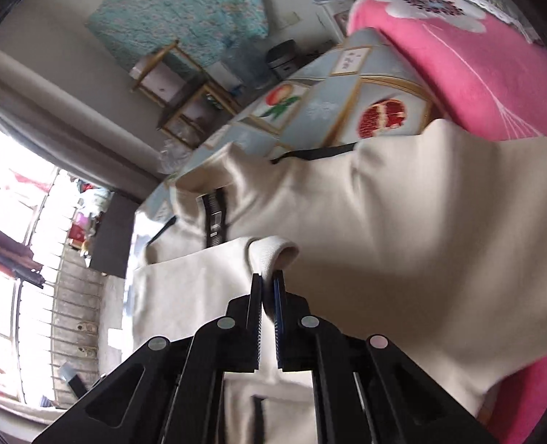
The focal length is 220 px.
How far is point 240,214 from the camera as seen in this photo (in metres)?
0.283

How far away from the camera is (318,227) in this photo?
19.7 cm

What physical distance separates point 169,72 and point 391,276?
1.833 meters

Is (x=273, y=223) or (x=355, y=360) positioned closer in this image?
(x=355, y=360)

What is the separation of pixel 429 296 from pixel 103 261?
1637 mm

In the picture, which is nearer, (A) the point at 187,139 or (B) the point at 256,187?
(B) the point at 256,187

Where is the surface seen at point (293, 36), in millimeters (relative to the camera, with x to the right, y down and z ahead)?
(155, -1327, 1184)

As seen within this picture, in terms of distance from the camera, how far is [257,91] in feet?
4.666

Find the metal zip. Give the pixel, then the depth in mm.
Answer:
(215, 218), 297 mm

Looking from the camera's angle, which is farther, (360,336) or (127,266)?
(127,266)

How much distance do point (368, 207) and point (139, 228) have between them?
21.16 inches

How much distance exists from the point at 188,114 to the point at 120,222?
0.947 metres

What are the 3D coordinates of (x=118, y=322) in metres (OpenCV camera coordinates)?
(-1.300, 0.845, 1.409)

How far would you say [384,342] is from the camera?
0.207 feet

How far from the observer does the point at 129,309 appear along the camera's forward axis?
1.257 feet

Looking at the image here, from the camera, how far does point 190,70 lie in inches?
54.02

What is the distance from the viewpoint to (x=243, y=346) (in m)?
0.068

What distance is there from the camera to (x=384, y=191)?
16.2 centimetres
